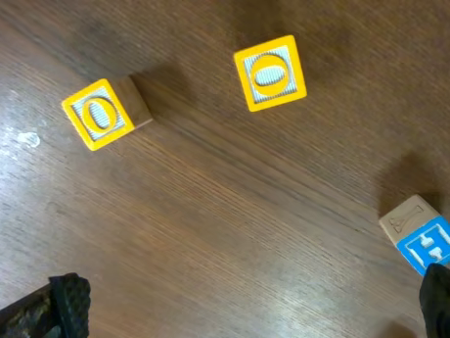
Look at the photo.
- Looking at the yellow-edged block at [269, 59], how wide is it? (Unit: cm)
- 3.0 cm
